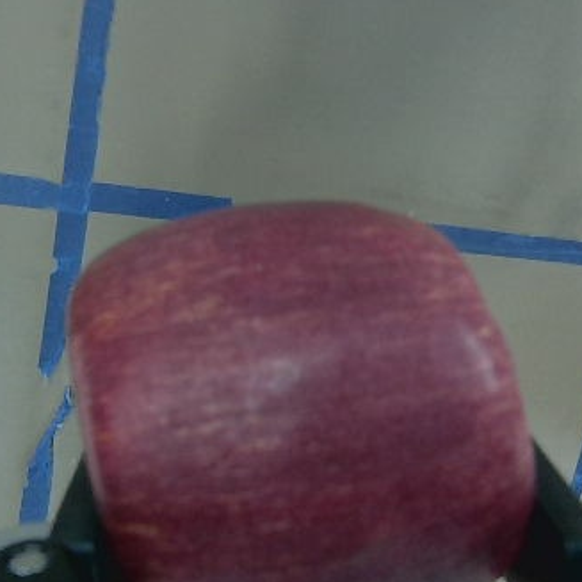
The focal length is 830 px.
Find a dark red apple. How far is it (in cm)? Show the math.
Pixel: (308, 445)
Edges: (93, 480), (512, 380)
Apparent size = √((512 − 93)² + (480 − 380)²) = 431 px
Real size ≈ 6.5 cm
Depth = focal length × real size / apparent size = 830 × 6.5 / 431 = 12.5 cm
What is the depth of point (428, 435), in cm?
11.9
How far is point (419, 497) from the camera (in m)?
0.119
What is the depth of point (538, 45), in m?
0.312
